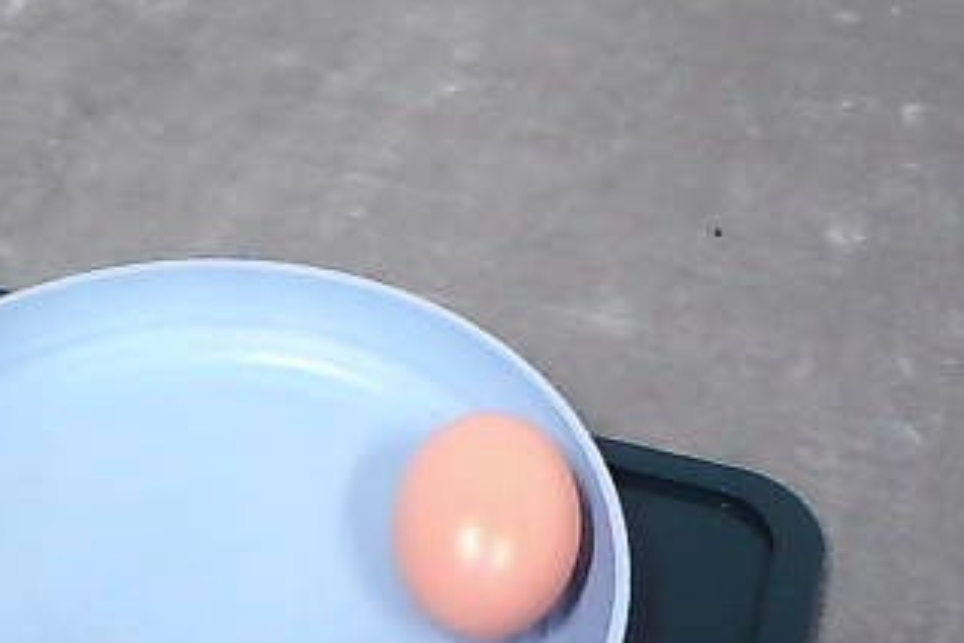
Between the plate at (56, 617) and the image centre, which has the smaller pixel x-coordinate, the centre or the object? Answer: the object
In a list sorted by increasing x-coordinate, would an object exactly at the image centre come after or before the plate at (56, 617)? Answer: after
